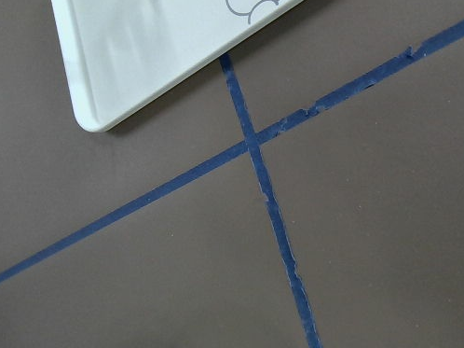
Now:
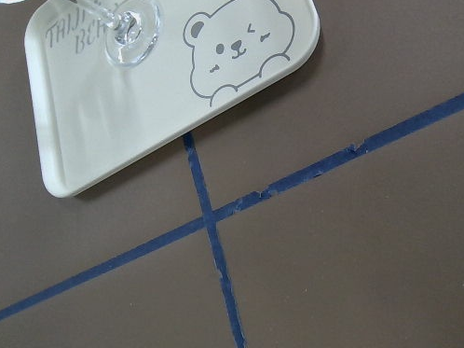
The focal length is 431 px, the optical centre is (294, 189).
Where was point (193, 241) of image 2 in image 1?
[235, 166]
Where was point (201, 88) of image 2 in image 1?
[238, 5]
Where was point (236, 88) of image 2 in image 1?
[276, 1]
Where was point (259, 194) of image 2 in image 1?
[305, 111]
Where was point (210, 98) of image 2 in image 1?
[248, 15]
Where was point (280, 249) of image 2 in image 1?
[331, 167]
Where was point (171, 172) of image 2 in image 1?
[209, 97]
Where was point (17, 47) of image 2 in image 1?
out of view
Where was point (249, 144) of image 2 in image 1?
[292, 59]
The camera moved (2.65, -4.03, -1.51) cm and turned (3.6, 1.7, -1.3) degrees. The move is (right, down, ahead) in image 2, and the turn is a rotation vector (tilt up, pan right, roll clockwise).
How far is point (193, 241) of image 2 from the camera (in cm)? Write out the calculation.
In image 1: (235, 166)
Lens distortion: small
Corrected for the turn = (235, 166) rotated by (-3.6, -1.7, 1.3) degrees = (222, 192)
Shift in y = 192 - 241 = -49 px
Pixels from centre = 192 - 189 = 3 px
Depth = (focal length * move down - pixels from centre * move ahead) / shift = (431 * (-4.03) - 3 * (-1.51)) / (-49) = (-1736.93 - (-4.53)) / (-49) = -1732.4 / (-49) = 35.4 cm
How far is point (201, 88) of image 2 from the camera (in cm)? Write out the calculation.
In image 1: (238, 5)
Lens distortion: small
Corrected for the turn = (238, 5) rotated by (-3.6, -1.7, 1.3) degrees = (230, 34)
Shift in y = 34 - 88 = -54 px
Pixels from centre = 34 - 189 = -155 px
Depth = (focal length * move down - pixels from centre * move ahead) / shift = (431 * (-4.03) - (-155) * (-1.51)) / (-54) = (-1736.93 - 234.05) / (-54) = -1970.98 / (-54) = 36.5 cm
